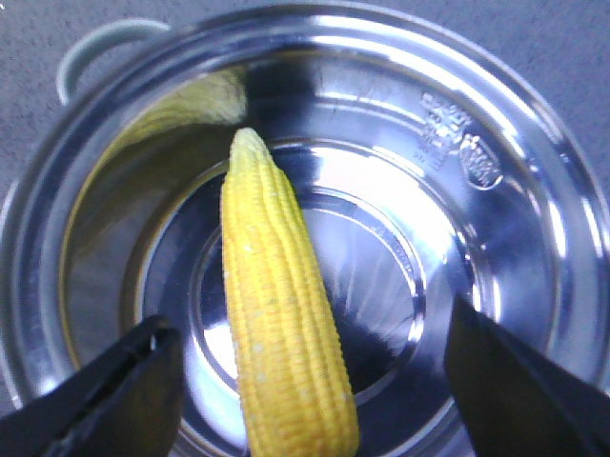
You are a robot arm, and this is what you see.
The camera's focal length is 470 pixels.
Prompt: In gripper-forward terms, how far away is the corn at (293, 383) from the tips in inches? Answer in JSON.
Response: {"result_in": 2.5}

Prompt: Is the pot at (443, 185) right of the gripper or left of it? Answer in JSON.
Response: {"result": "right"}

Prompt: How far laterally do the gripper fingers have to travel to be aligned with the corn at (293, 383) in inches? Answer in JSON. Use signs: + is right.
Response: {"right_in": -0.3}

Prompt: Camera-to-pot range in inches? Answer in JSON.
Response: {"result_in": 10.2}

